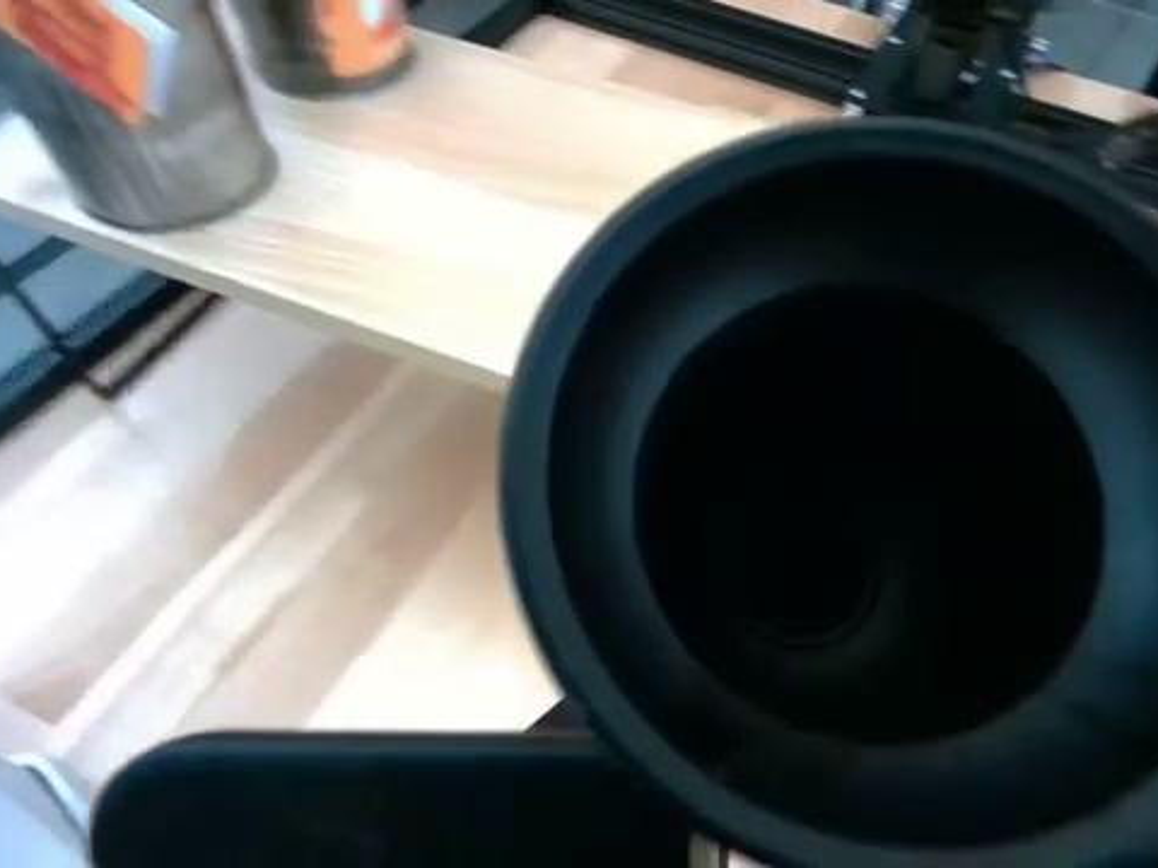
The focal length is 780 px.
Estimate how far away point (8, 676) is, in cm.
34.4
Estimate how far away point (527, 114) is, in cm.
38.4
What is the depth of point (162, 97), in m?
0.273
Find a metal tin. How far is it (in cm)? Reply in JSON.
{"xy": [114, 68], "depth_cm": 24.1}
